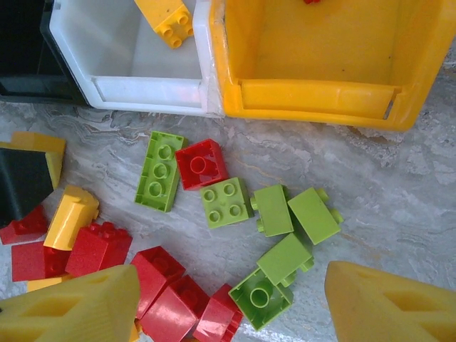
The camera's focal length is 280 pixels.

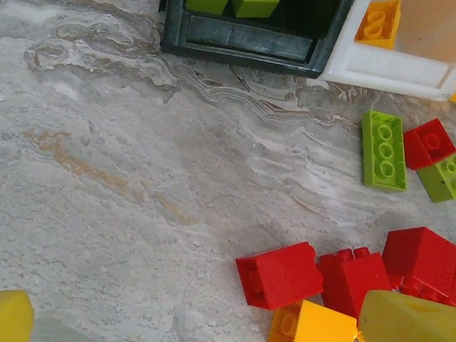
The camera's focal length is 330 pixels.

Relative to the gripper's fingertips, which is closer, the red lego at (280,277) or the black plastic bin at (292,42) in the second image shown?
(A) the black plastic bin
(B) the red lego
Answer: (B)
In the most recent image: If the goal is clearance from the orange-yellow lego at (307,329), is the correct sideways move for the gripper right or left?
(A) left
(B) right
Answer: (A)
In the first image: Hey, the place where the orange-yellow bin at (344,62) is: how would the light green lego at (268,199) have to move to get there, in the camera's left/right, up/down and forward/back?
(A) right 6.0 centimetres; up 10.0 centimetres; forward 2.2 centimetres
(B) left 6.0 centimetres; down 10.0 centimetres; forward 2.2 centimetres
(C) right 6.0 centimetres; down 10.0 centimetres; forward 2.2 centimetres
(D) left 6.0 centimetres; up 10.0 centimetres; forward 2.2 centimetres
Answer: (A)
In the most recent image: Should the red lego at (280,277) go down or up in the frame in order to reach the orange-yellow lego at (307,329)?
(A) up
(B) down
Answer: (B)
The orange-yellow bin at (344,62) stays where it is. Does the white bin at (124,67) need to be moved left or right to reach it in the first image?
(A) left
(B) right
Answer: (B)
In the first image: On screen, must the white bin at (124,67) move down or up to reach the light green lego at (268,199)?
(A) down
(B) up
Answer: (A)
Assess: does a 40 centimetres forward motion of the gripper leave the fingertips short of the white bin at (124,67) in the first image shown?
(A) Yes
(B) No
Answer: (B)
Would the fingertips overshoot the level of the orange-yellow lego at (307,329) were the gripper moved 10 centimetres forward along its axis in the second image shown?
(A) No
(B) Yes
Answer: (B)
